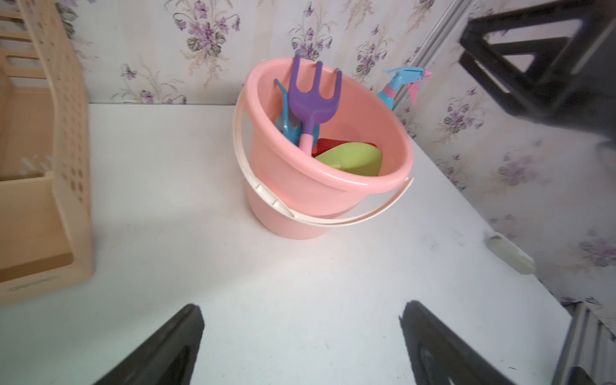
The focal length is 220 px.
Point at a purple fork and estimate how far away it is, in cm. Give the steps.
Pixel: (315, 108)
Opposite edges: (288, 101), (337, 109)
Span in the image = √((337 - 288)² + (109 - 101)²) = 50 px
True span ≈ 6.3 cm
Distance from the camera = focal length × true span / span in the image = 220 × 6.3 / 50 = 27.7 cm
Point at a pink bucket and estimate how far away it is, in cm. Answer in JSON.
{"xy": [311, 189], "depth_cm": 21.4}
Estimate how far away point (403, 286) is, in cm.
37.2
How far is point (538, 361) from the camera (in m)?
0.39
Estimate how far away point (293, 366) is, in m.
0.25
